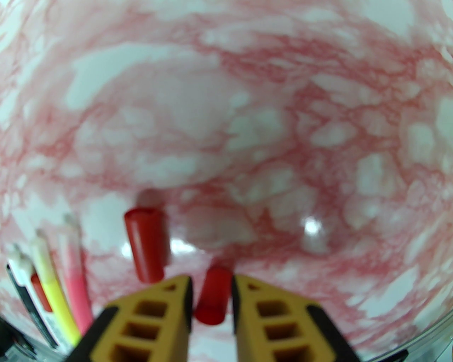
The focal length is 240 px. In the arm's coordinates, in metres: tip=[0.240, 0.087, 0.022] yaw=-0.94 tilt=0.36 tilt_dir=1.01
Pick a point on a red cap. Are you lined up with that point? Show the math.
Red cap: pixel (216, 292)
Going straight down, the gripper lands at: (224, 259)
Error right in the picture: about -0.001 m
Error up in the picture: about -0.005 m
Picture right, in the arm's axes = (cos(yaw), sin(yaw)) = (cos(-0.94), sin(-0.94)) = (0.590, -0.808)
Picture up, in the arm's axes = (-sin(yaw), cos(yaw)) = (0.808, 0.590)
Move = error right * picture right + error up * picture up = -0.001 * (0.590, -0.808) + (-0.005) * (0.808, 0.590) = (-0.005, -0.002) m
Goal = tip + move = (0.240, 0.087) + (-0.005, -0.002) = (0.235, 0.085) m
Distance to move = sqrt((-0.005)^2 + (-0.002)^2) = 0.005 m
Lined up (within 0.02 m)? 0.005 < 0.02, so yes
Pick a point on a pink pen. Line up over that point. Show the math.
Pink pen: pixel (69, 239)
Going straight down, the gripper lands at: (224, 259)
Error right in the picture: about -0.092 m
Error up in the picture: about 0.004 m
Picture right, in the arm's axes = (cos(yaw), sin(yaw)) = (cos(-0.94), sin(-0.94)) = (0.590, -0.808)
Picture up, in the arm's axes = (-sin(yaw), cos(yaw)) = (0.808, 0.590)
Move = error right * picture right + error up * picture up = -0.092 * (0.590, -0.808) + 0.004 * (0.808, 0.590) = (-0.051, 0.077) m
Goal = tip + move = (0.240, 0.087) + (-0.051, 0.077) = (0.189, 0.164) m
Distance to move = sqrt((-0.051)^2 + 0.077^2) = 0.092 m
Lined up before the move (within 0.02 m)? 0.092 >= 0.02, so no
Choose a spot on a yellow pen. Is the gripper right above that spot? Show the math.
Yellow pen: pixel (40, 249)
Going straight down, the gripper lands at: (224, 259)
Error right in the picture: about -0.133 m
Error up in the picture: about -0.012 m (measured parallel to the ground, though from here the point appears above the landing spot)
Picture right, in the arm's axes = (cos(yaw), sin(yaw)) = (cos(-0.94), sin(-0.94)) = (0.590, -0.808)
Picture up, in the arm's axes = (-sin(yaw), cos(yaw)) = (0.808, 0.590)
Move = error right * picture right + error up * picture up = -0.133 * (0.590, -0.808) + (-0.012) * (0.808, 0.590) = (-0.088, 0.100) m
Goal = tip + move = (0.240, 0.087) + (-0.088, 0.100) = (0.152, 0.187) m
Distance to move = sqrt((-0.088)^2 + 0.100^2) = 0.133 m
Lined up (within 0.02 m)? 0.133 >= 0.02, so no
